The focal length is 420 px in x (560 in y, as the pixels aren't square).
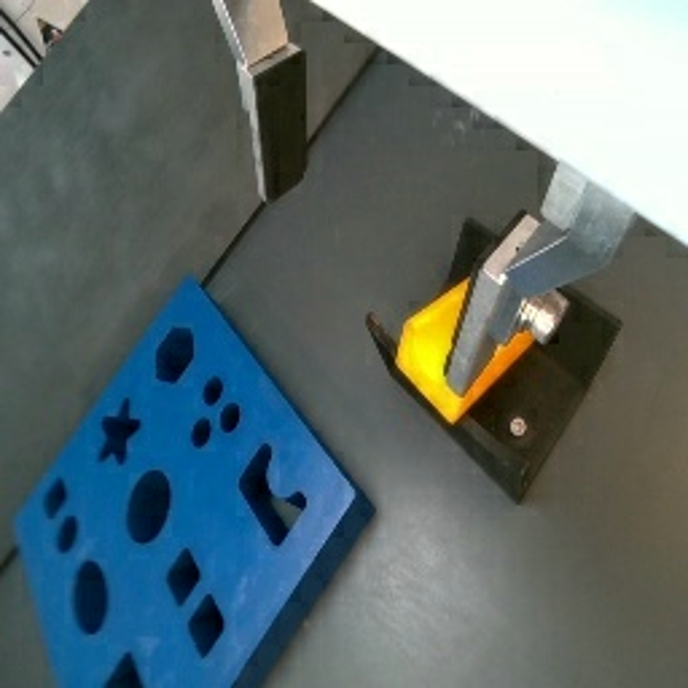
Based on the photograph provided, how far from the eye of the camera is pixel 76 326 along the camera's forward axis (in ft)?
1.360

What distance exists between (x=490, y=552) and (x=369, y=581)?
8.5cm

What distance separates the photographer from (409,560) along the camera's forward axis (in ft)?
0.974

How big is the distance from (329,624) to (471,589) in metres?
0.102

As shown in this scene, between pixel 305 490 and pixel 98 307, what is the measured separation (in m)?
0.274

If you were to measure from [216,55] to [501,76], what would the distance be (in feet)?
1.370

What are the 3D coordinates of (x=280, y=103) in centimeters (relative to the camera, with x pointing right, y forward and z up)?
(-1.9, 14.5, 6.3)

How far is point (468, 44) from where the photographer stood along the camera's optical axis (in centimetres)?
7.4

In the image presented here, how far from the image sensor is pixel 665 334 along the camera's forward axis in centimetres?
28.4

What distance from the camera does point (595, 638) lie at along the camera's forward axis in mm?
248

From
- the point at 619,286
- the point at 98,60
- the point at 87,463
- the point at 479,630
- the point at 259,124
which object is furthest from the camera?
the point at 98,60

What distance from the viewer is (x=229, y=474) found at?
1.018 feet

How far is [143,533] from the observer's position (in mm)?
338

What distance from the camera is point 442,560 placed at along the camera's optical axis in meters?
0.289

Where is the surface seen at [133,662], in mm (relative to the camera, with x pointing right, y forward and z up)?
(-148, 304, -173)

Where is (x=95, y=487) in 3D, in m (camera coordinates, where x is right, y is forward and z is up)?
(-0.202, 0.350, -0.089)

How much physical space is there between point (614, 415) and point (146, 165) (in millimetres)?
432

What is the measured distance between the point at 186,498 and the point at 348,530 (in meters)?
0.124

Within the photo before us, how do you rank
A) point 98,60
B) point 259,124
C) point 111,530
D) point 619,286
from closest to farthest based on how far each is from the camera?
1. point 259,124
2. point 619,286
3. point 111,530
4. point 98,60

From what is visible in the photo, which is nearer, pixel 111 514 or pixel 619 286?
pixel 619 286

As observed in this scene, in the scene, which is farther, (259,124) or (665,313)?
(665,313)

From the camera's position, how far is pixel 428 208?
38.3 centimetres

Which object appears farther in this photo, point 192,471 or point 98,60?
point 98,60
